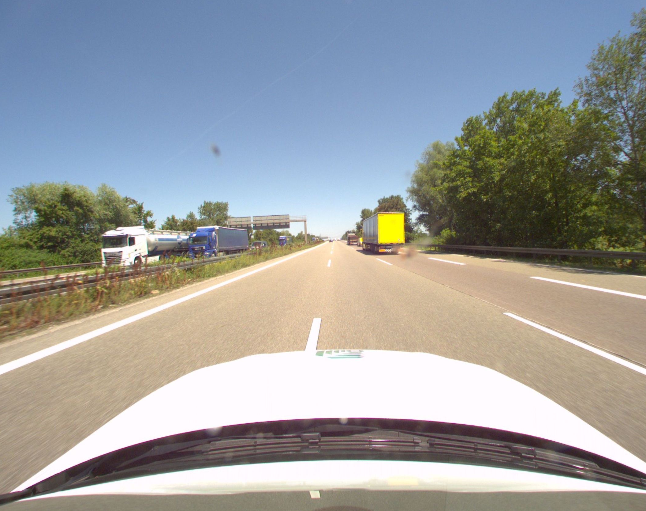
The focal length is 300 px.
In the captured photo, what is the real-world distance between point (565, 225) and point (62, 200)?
47.9 metres

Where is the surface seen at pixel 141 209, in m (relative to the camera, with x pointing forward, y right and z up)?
(47.36, -28.28, 7.25)

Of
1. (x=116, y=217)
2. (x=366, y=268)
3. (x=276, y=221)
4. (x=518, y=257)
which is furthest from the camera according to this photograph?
(x=276, y=221)

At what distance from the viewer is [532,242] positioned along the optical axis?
62.6 ft

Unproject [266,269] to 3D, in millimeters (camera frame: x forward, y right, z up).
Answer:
(17244, -3214, -748)

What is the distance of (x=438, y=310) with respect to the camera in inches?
243

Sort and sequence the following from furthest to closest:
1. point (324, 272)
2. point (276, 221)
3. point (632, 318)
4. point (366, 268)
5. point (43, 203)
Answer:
point (276, 221) → point (43, 203) → point (366, 268) → point (324, 272) → point (632, 318)

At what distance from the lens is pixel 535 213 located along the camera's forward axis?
18.5 m

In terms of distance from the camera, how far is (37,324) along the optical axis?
6.49 m

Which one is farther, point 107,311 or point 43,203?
point 43,203

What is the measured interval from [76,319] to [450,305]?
825cm

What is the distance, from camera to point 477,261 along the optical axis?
700 inches

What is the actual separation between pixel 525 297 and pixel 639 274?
24.2 ft

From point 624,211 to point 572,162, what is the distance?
3.97 metres

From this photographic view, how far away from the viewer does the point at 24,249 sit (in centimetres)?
3261

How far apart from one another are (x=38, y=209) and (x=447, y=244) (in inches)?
1690

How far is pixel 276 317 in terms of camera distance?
613 cm

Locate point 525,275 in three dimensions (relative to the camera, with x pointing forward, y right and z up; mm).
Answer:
(10994, 7712, -741)

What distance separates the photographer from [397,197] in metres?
77.2

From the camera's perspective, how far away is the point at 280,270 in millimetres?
15832

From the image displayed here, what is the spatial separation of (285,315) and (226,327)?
47.7 inches

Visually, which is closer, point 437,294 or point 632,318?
point 632,318

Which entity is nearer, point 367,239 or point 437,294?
point 437,294
